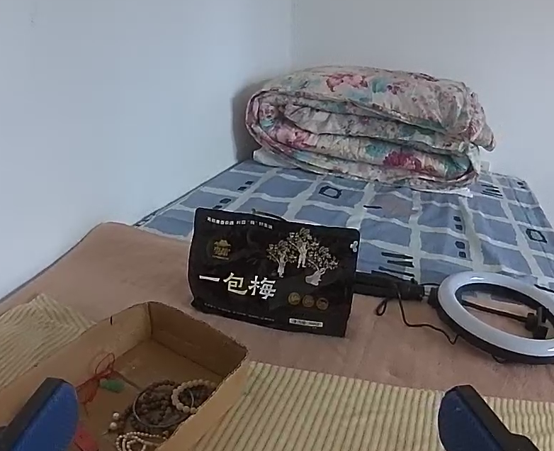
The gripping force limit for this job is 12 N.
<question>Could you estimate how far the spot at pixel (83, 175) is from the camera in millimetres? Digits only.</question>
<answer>775</answer>
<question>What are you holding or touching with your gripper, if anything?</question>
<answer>I am not holding anything between my fingers.</answer>
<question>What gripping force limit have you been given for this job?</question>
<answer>My gripping force limit for this job is 12 N.</answer>
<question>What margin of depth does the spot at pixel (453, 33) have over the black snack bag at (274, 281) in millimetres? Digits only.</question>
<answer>866</answer>
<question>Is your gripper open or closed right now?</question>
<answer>My gripper is open, with its two fingers wide apart.</answer>
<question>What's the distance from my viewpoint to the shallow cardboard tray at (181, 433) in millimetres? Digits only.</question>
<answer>365</answer>
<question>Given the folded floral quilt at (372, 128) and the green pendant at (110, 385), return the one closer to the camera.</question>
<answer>green pendant</answer>
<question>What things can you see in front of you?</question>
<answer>I can see a black printed bag, a cardboard box with beaded bracelets, a white ring light with a cable, and a folded floral quilt on a bed.</answer>
